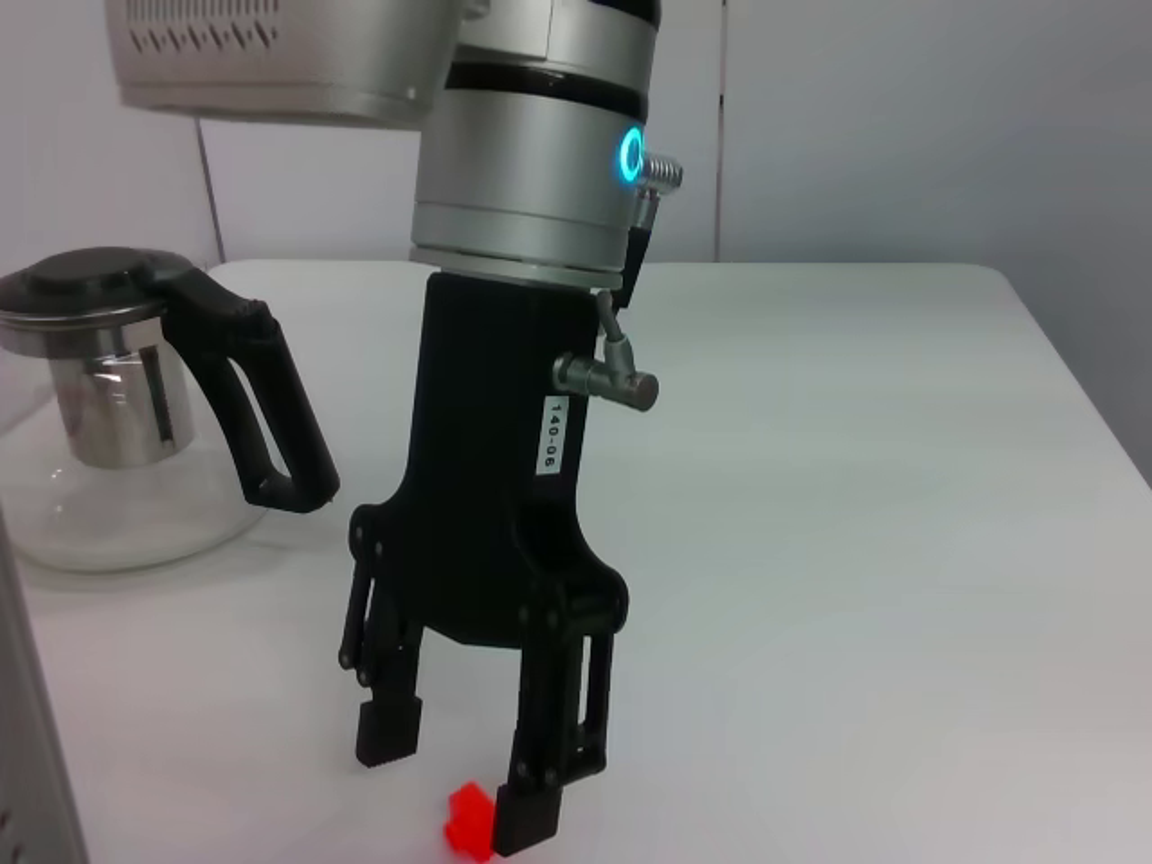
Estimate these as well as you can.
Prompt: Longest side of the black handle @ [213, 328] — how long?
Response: It comes to about 4.2in.

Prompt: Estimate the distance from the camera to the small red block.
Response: Approximately 12.8in.

